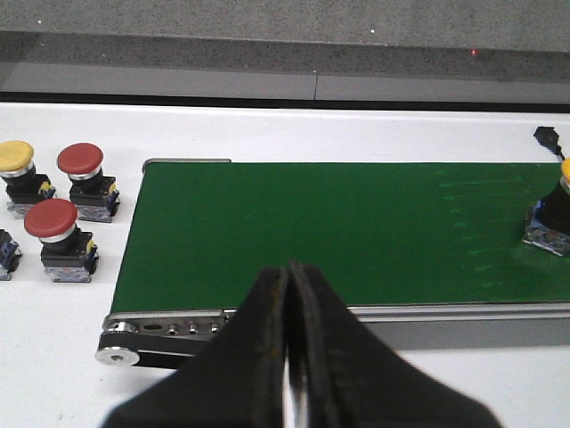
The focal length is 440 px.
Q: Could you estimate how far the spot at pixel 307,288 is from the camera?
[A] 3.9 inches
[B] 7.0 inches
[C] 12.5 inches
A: [A] 3.9 inches
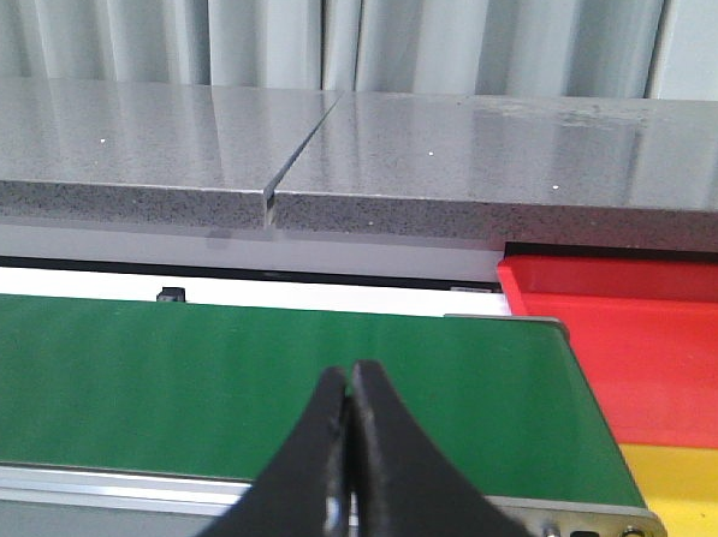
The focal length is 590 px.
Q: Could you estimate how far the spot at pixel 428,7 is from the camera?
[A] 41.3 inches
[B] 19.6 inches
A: [A] 41.3 inches
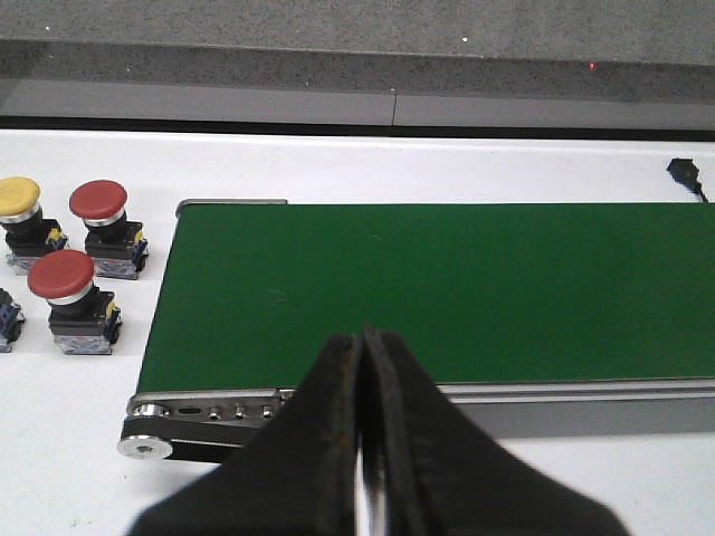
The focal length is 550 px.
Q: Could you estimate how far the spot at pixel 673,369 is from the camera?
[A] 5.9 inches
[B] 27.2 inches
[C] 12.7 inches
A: [C] 12.7 inches
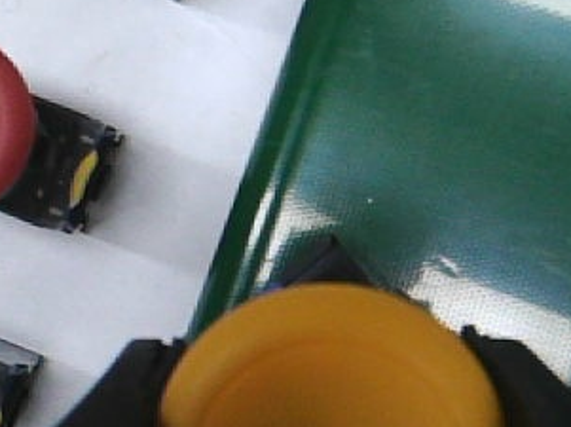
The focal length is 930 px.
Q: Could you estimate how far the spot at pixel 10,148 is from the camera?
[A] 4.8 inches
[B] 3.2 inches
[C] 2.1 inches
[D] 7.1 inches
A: [D] 7.1 inches
